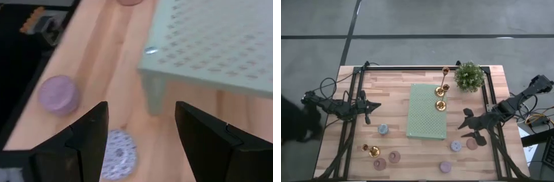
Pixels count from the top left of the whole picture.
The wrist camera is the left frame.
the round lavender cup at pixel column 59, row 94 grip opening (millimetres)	63
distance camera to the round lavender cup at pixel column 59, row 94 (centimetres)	29
